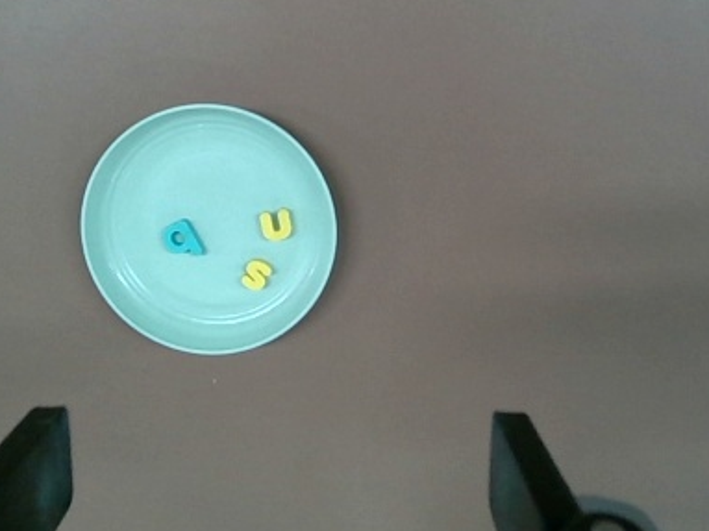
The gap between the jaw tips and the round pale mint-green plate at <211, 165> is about 16.3 inches.
